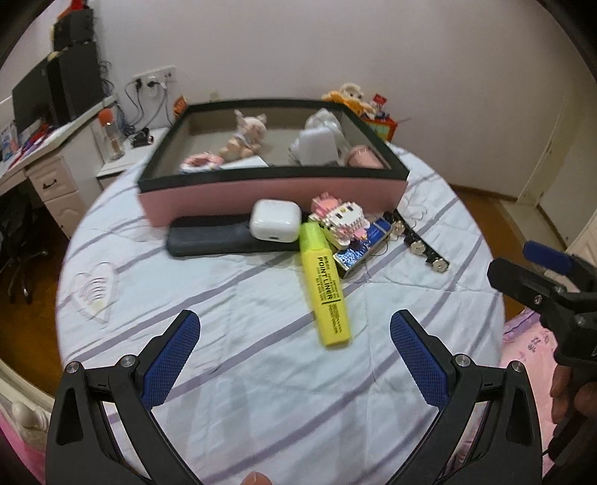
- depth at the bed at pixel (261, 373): 14.0 cm.
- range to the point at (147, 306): 15.9 cm.
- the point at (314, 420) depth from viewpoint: 12.0 cm.
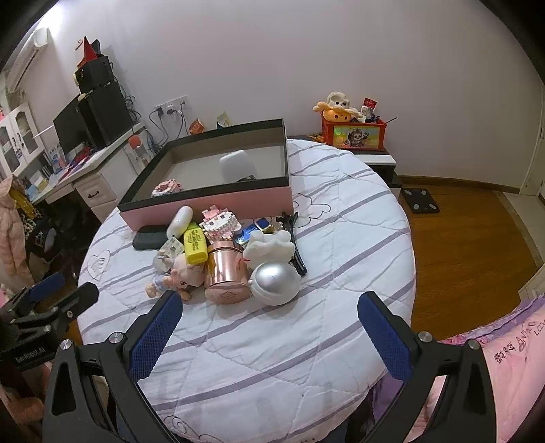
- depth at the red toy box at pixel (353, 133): 91.5 cm.
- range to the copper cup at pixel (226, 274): 19.3 cm.
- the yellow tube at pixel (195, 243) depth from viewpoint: 21.4 cm.
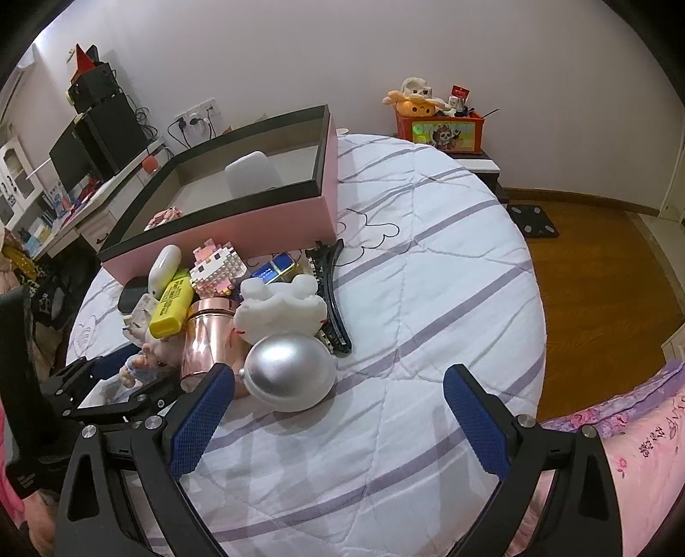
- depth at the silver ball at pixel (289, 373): 12.0 cm.
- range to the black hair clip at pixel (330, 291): 17.3 cm.
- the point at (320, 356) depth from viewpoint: 12.7 cm.
